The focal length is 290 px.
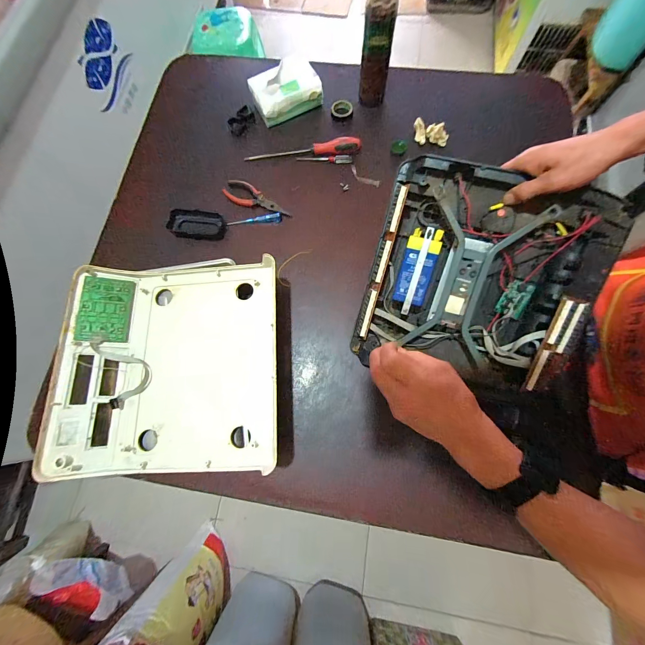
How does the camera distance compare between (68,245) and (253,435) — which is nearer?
(253,435)

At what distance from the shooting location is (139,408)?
481mm

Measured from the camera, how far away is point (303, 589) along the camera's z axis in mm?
1042

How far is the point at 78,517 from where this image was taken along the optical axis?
132.1 cm

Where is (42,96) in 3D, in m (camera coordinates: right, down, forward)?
(-1.011, -0.817, 1.052)

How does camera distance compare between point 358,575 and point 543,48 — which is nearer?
point 358,575

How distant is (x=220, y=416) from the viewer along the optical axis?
1.548ft

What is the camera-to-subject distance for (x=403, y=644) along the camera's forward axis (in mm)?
917

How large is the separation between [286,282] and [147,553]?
1.42 m

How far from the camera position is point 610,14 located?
1089 millimetres

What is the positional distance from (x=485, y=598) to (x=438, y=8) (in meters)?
2.90

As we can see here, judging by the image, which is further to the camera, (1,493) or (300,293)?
(1,493)

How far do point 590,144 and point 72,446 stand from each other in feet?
2.64

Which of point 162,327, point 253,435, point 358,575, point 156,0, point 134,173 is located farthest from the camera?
point 156,0

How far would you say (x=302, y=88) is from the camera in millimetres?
624

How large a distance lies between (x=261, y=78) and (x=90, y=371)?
0.66 metres

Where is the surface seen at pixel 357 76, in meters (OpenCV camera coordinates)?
(0.085, -0.602, 0.712)

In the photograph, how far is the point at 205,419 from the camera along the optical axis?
0.47m

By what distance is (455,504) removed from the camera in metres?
0.47

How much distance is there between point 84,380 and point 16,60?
1.25 m

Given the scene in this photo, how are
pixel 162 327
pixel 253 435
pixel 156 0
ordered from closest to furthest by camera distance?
pixel 253 435 < pixel 162 327 < pixel 156 0

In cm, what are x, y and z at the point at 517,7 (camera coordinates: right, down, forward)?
(92.7, -150.1, 138.6)

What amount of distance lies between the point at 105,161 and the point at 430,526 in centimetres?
164.0
